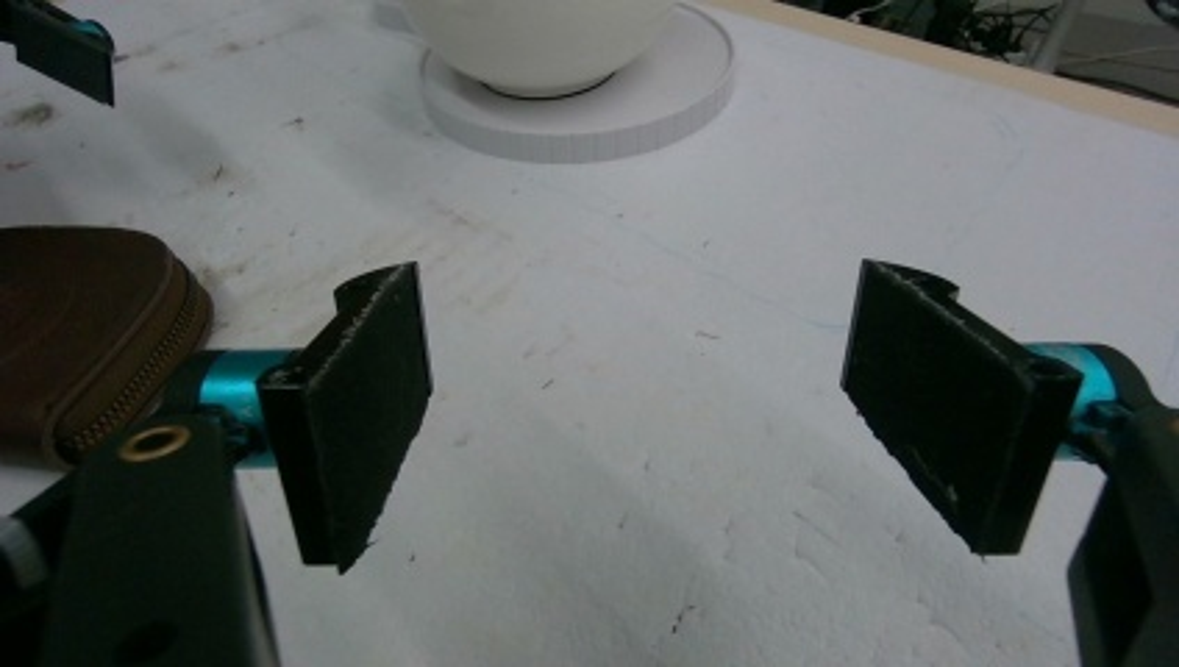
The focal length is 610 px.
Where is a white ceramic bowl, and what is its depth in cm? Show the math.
Position in the image: (538, 48)
Edges: (432, 48), (646, 48)
Size in the image = 646 - 432 = 214 px
Actual size ≈ 9.5 cm
Distance from the camera = focal length * actual size / size in the image = 610 * 9.5 / 214 = 27.1 cm
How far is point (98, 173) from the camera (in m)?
0.290
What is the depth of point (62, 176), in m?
0.290
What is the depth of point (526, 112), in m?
0.280
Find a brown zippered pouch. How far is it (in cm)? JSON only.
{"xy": [104, 301], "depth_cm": 19.3}
